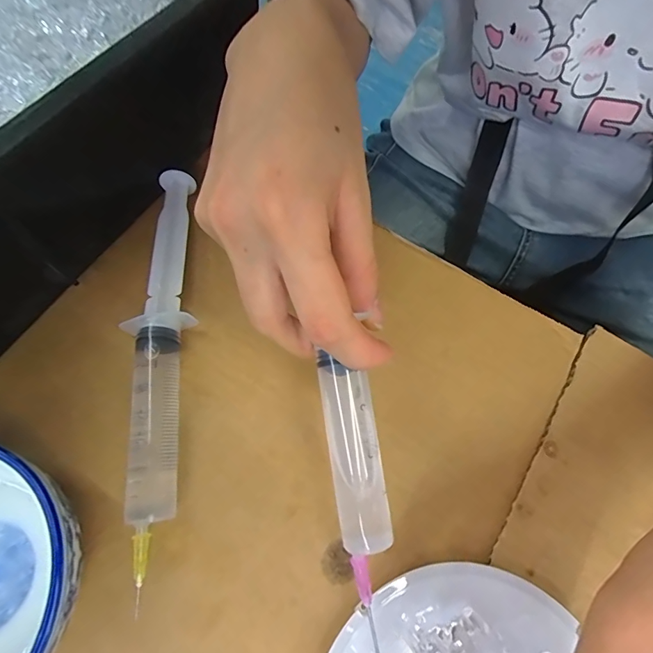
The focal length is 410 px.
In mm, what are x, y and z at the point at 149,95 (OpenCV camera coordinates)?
(-85, -111, 192)

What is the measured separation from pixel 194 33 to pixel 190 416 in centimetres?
18.5

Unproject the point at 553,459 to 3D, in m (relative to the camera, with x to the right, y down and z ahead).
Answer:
(0.114, 0.067, 0.207)

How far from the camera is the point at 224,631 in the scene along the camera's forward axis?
0.172 metres

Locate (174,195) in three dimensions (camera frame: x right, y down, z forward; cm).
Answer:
(-9.1, -7.8, 24.1)

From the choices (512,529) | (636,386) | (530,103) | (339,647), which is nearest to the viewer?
(339,647)

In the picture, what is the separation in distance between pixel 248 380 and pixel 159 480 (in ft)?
0.202

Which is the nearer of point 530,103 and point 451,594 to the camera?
point 451,594

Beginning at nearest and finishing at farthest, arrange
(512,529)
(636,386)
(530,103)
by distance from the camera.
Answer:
(512,529), (636,386), (530,103)

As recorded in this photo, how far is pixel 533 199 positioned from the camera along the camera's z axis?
389mm

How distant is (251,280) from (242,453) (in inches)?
3.69

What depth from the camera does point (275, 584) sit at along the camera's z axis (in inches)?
7.09

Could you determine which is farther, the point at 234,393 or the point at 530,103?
the point at 530,103

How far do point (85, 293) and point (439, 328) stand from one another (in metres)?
0.200

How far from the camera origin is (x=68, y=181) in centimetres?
18.8

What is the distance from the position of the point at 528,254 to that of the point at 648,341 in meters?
0.128

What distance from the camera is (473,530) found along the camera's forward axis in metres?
0.195

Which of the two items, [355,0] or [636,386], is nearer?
[636,386]

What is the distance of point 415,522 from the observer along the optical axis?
19.4cm

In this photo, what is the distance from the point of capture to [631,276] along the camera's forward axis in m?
0.389

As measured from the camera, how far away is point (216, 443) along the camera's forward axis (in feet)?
0.655

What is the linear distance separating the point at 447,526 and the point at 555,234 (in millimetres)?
339

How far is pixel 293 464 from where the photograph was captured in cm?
20.0
